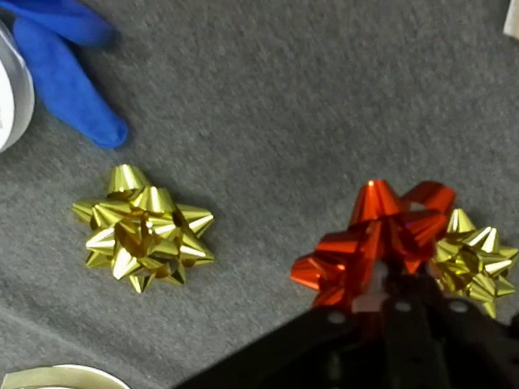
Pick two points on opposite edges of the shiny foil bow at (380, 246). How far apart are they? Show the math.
Actual size ≈ 2.9 cm
Endpoints: (350, 219), (411, 274)
Size in pixels = √((411 - 350)² + (274 - 219)²) = 82 px
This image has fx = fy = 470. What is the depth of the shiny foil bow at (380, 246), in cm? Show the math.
Distance = focal length · actual size / size in pixels = 470 · 2.9 / 82 = 16.6 cm
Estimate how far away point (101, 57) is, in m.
0.216
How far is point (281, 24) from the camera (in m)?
0.211
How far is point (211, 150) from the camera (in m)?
0.241
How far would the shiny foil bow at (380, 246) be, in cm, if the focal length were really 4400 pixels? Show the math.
Distance = focal length · actual size / size in pixels = 4400 · 2.9 / 82 = 155.6 cm
